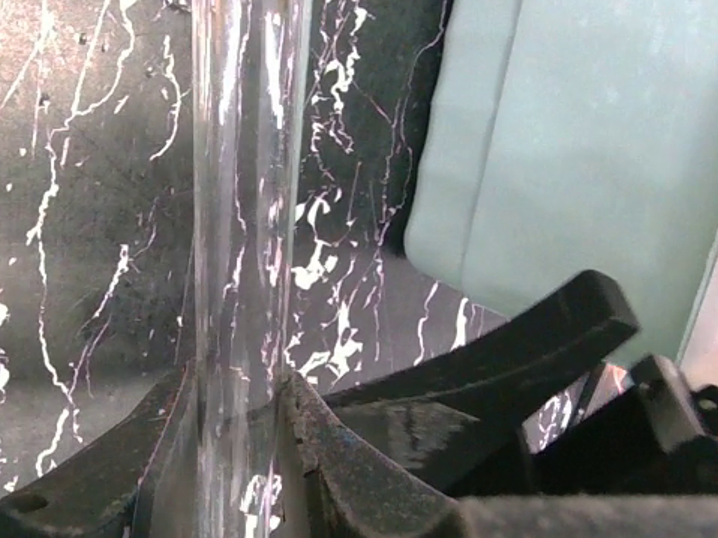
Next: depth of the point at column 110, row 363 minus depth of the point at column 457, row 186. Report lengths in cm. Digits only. -7.1
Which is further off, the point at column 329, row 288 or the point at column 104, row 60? point at column 329, row 288
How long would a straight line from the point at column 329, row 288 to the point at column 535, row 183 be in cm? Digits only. 9.6
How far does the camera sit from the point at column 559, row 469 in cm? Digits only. 19.6
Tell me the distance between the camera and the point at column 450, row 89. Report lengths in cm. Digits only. 29.5
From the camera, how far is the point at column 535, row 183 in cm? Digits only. 26.4
